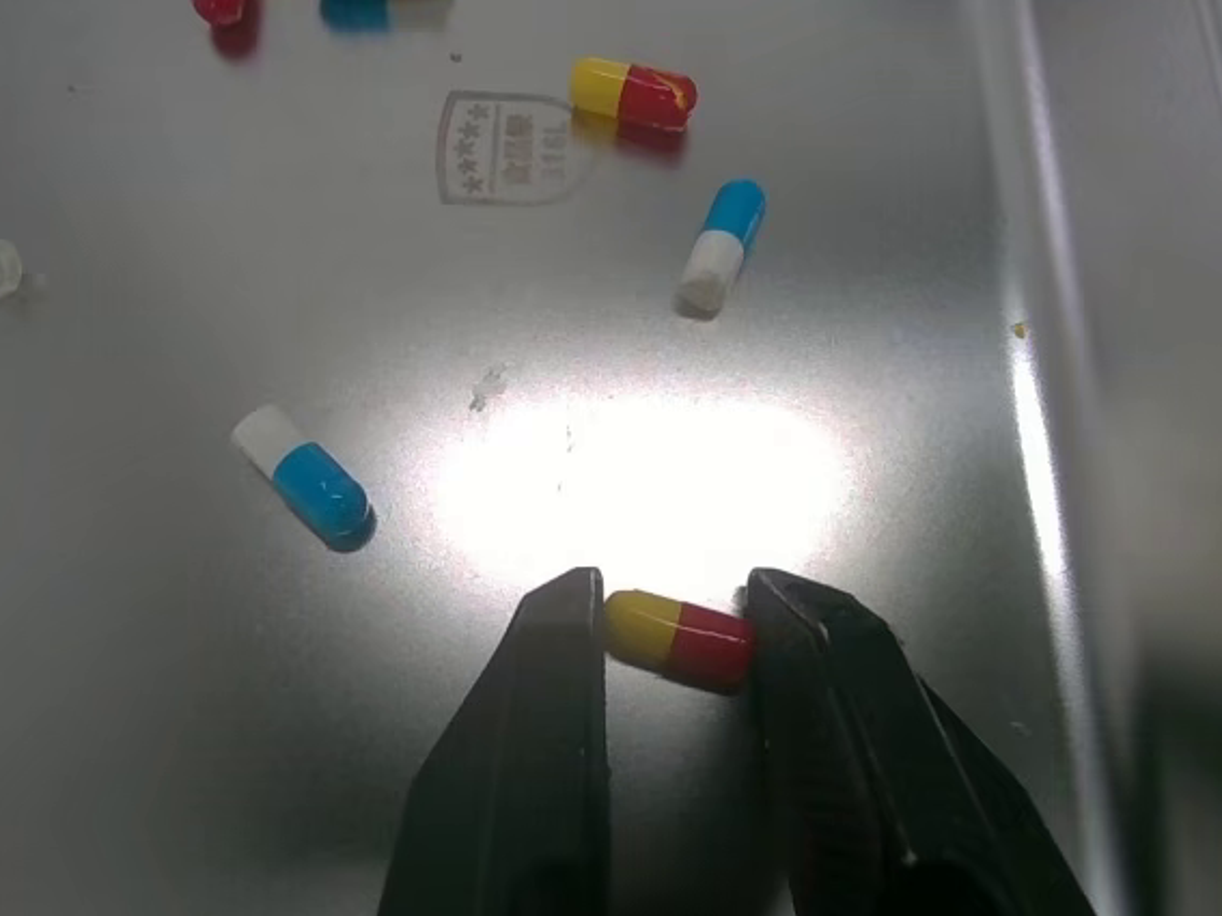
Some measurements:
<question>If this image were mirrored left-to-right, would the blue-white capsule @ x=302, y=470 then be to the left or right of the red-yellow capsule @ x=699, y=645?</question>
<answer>right</answer>
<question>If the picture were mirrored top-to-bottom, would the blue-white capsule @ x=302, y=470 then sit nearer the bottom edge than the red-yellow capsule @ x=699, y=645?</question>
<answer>yes</answer>
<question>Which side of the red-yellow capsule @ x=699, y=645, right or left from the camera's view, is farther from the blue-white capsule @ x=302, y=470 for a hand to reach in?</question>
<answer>right</answer>
